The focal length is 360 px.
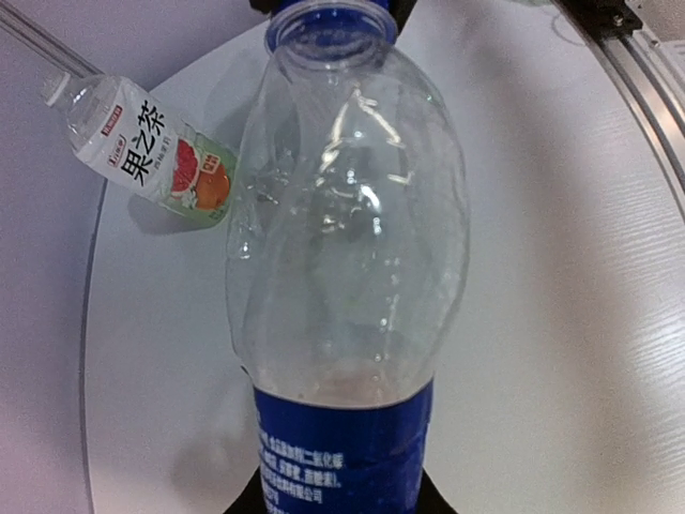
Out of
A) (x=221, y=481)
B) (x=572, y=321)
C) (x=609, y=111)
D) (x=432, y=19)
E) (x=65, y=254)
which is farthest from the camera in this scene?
(x=65, y=254)

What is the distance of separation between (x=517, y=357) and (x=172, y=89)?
615 mm

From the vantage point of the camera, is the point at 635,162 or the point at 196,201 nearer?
the point at 635,162

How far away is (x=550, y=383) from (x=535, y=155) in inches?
6.93

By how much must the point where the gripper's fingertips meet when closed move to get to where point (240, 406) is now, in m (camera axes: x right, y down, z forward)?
(-0.090, 0.088, 0.208)

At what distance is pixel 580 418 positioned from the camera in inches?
7.59

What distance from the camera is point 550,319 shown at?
0.730 feet

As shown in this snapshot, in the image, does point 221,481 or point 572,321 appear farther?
point 221,481

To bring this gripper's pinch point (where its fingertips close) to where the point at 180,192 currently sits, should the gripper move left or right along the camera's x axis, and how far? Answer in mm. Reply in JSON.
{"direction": "left", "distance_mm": 149}

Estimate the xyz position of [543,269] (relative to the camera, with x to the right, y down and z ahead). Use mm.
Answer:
(147, 13, 235)

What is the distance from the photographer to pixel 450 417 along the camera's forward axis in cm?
23.1

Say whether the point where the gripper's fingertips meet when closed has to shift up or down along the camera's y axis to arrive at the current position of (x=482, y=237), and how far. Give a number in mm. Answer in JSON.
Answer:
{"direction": "up", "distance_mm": 63}

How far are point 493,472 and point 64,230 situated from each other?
64.6 centimetres

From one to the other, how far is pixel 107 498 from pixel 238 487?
253 mm

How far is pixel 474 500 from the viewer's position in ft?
0.668

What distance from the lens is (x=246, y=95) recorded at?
0.430 meters

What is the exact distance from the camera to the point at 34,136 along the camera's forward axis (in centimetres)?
43.8

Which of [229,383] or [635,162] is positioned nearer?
[635,162]

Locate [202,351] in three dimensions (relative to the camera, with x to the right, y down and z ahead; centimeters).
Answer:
(-13.6, 10.0, 33.5)

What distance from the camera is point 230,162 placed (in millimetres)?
362

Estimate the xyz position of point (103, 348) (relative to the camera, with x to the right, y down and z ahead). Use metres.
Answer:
(-0.320, 0.132, 0.410)

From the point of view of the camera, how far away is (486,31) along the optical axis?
314mm

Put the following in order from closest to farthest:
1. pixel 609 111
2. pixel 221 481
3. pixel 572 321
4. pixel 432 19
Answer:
pixel 572 321 → pixel 609 111 → pixel 221 481 → pixel 432 19

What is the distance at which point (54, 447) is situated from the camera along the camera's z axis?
358 millimetres

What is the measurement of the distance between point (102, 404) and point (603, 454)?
1.777 feet

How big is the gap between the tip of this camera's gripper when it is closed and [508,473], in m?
0.189

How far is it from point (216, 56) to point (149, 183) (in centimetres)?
33.5
